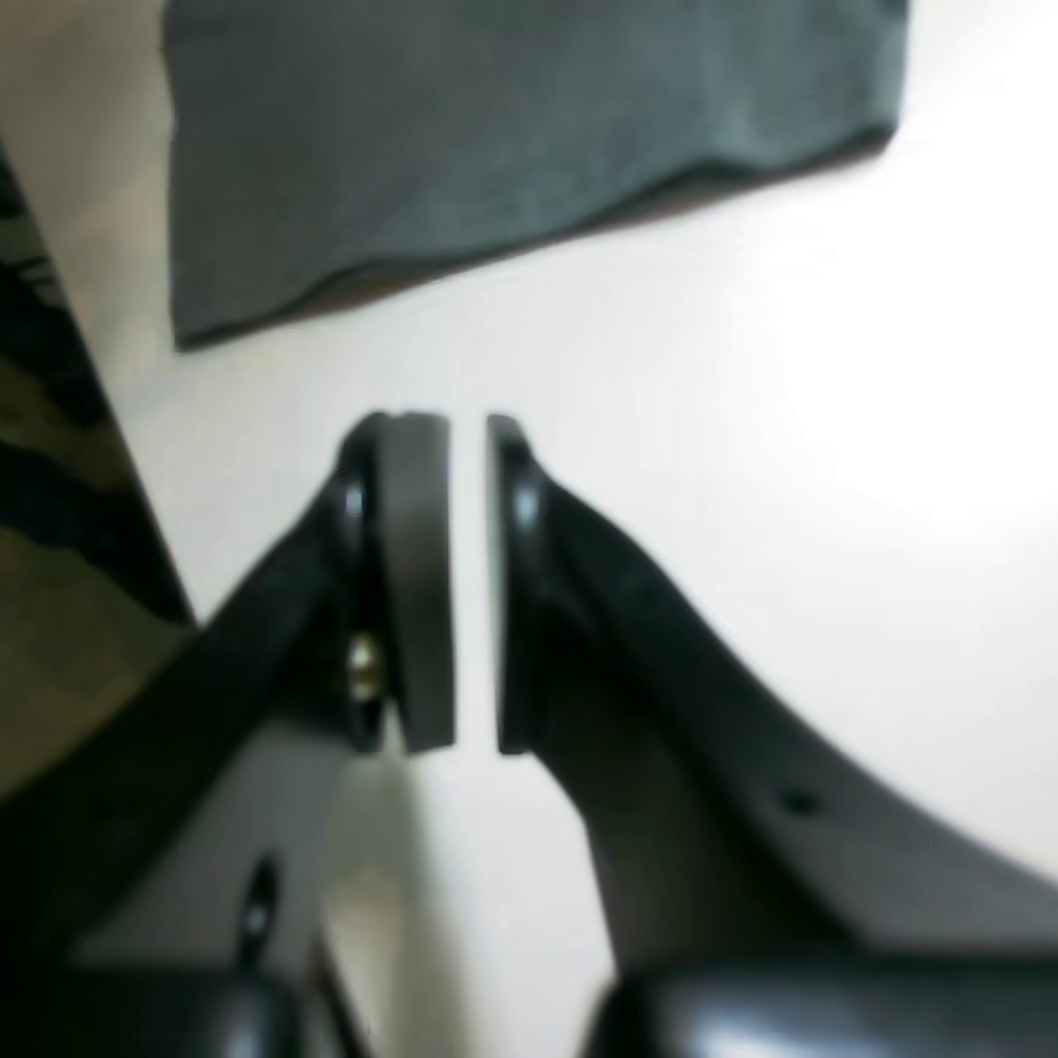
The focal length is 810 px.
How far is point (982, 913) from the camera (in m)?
0.05
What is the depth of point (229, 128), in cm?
21.8
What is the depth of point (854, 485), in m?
0.15
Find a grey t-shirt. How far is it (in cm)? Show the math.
Position in the image: (412, 134)
Endpoints: (174, 171), (788, 171)
Size in pixels = 788 − 174 = 614 px
True size ≈ 15.7 cm
Distance from the camera = focal length × true size / size in pixels = 810 × 15.7 / 614 = 20.7 cm
